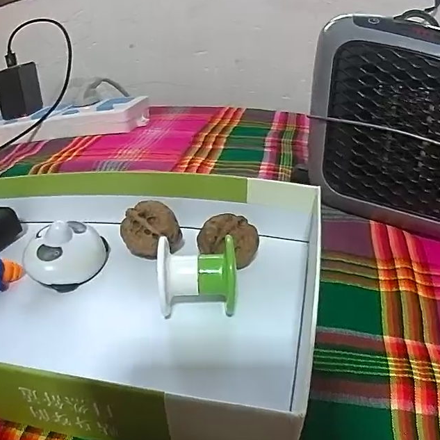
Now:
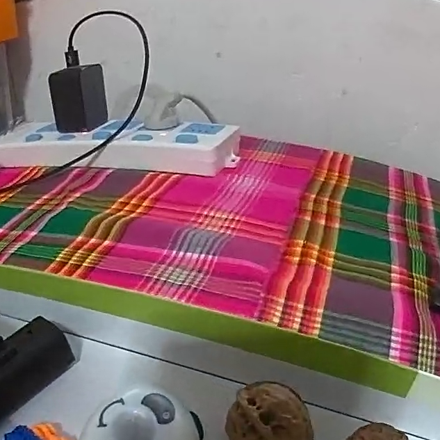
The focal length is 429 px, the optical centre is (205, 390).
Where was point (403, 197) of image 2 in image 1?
[283, 127]
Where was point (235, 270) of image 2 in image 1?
hidden
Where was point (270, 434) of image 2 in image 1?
[146, 223]
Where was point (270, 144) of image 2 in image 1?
[177, 109]
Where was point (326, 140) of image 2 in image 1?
[227, 102]
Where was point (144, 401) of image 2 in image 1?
[66, 224]
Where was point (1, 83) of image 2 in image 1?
out of view
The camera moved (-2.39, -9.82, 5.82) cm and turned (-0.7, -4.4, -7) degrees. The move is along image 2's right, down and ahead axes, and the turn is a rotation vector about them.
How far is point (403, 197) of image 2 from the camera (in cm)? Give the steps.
Same point in image 1: (283, 127)
Lens distortion: too large to triangulate
Estimated depth ≈ 30.4 cm
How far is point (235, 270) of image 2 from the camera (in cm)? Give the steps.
Same point in image 1: hidden, so can't triangulate
Estimated depth ≈ 22.7 cm
